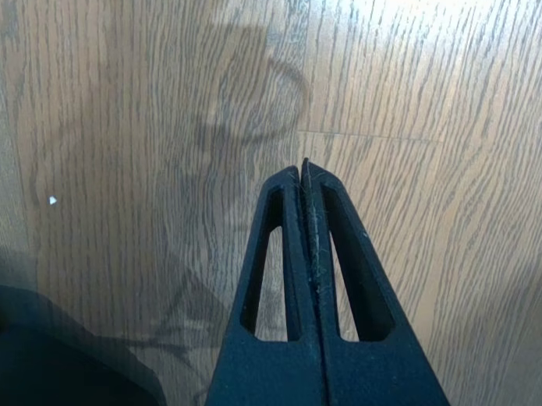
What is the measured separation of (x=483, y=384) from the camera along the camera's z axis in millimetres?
546

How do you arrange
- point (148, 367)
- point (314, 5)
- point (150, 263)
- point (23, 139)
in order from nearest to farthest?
point (314, 5) → point (23, 139) → point (150, 263) → point (148, 367)

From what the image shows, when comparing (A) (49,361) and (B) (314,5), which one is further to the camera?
(A) (49,361)

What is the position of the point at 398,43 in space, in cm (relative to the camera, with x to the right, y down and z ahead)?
(10.1, -12.8, 40.1)

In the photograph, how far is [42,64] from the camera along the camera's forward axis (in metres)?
0.414

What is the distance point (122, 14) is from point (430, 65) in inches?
9.90

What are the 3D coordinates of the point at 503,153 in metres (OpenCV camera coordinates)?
(0.199, -0.044, 0.435)

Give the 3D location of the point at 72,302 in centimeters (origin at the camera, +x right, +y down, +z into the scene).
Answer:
(-20.9, 10.4, 52.0)

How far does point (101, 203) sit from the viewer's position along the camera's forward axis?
468mm

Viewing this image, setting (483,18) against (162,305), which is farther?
(162,305)

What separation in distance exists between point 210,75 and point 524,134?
0.269 m

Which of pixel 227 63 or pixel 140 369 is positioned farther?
pixel 140 369

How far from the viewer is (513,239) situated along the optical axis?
0.470m

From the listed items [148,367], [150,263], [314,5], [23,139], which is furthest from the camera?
[148,367]

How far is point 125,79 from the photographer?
41.7cm

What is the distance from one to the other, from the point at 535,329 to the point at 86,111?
48.3cm

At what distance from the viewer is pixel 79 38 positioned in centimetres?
40.4

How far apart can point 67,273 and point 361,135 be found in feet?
1.051

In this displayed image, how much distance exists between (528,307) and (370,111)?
26.0 centimetres

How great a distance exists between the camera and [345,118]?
1.406 feet

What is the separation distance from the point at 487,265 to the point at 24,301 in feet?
1.543

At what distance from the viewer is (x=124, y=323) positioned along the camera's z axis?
1.738 ft

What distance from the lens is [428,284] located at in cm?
49.6
